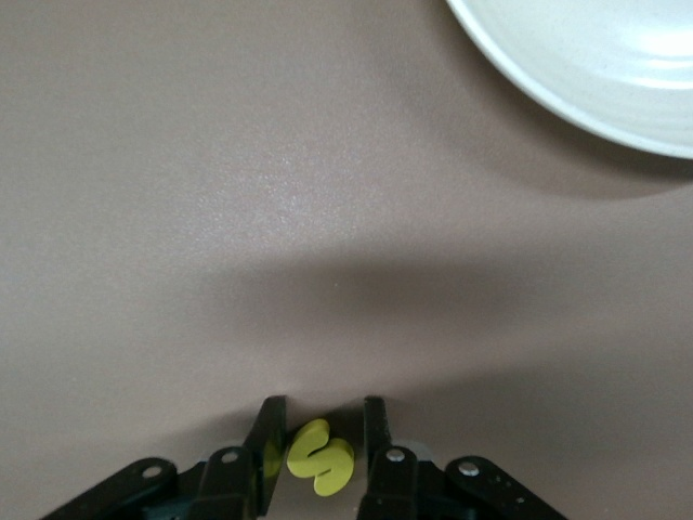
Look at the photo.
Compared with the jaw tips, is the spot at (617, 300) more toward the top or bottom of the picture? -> top
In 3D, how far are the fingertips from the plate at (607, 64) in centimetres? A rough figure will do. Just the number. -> 17
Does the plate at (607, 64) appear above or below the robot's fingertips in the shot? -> above
